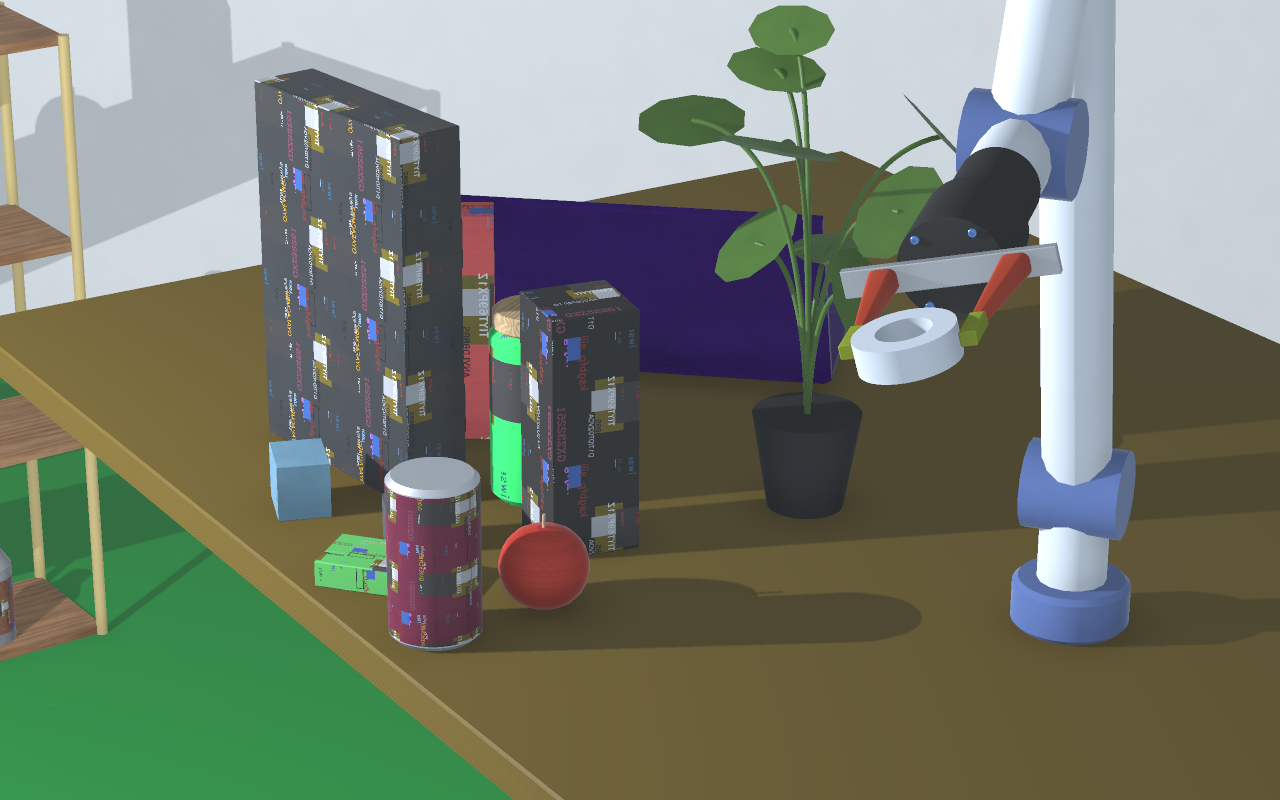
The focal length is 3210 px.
Q: how far between pixel (1045, 594) and the box located at (360, 273)
(Unit: metres) No need to be exact.
A: roughly 0.6 m
Q: I'd like the distance from the camera to the box located at (360, 273). (Unit: metres) No need to be exact.
A: roughly 2.4 m
Q: Check: pixel (1045, 594) nearer than 4 m to camera? (yes/no)
A: yes
Q: Estimate how far from the lens the block located at (300, 479) is. (Unit: metres) No need to be exact.
A: roughly 2.4 m
Q: Say the depth of the can located at (433, 553). (Unit: metres) No need to be exact.
A: roughly 2.2 m
Q: Camera-to-pixel (319, 380) range? (Unit: metres) No need to be exact.
A: roughly 2.5 m
Q: what depth is pixel (273, 432) at
(Unit: metres) No need to be exact.
A: roughly 2.6 m
Q: What's the depth to pixel (688, 275)? (Unit: metres) No need to be exact.
A: roughly 2.6 m
